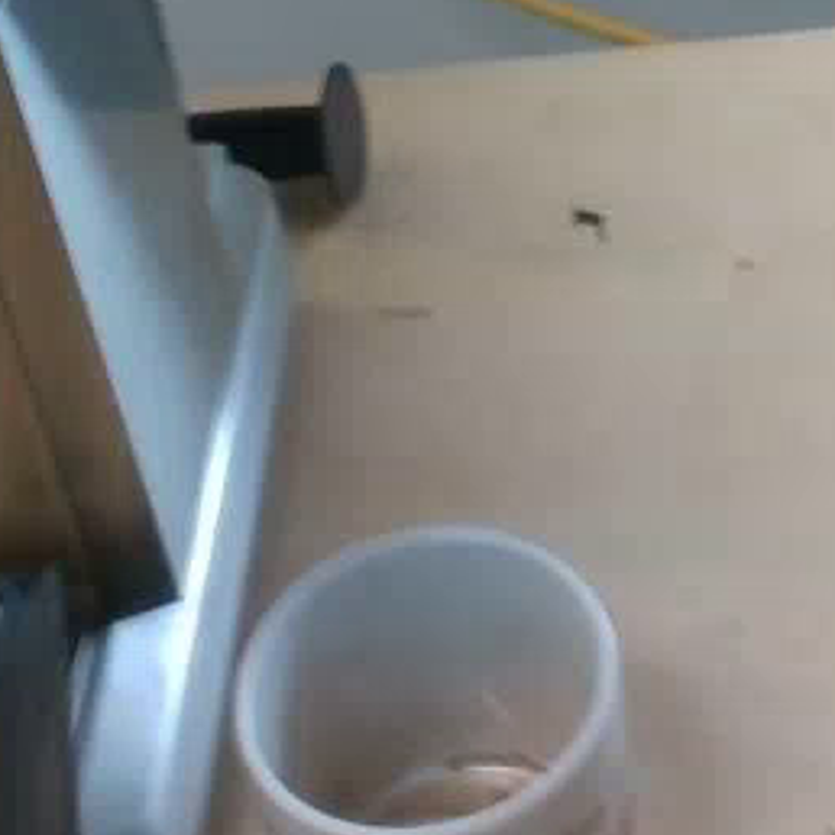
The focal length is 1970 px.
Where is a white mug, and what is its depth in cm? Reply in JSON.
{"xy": [428, 723], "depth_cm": 48.0}
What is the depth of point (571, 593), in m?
0.440
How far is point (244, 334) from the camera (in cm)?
57.9
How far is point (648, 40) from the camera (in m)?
1.259
